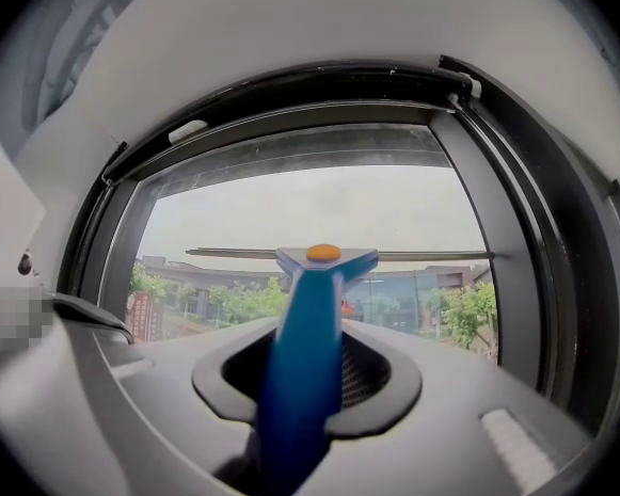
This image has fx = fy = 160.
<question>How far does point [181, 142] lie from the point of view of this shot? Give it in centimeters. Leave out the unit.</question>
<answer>18.2</answer>
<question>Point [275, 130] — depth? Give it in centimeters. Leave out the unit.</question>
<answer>24.1</answer>
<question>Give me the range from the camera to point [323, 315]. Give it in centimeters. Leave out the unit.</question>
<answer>7.7</answer>
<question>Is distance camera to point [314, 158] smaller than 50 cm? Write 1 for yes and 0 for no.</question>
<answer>1</answer>
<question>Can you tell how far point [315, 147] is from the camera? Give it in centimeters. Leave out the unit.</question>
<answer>22.9</answer>
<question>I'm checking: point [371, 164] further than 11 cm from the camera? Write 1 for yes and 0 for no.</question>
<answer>1</answer>
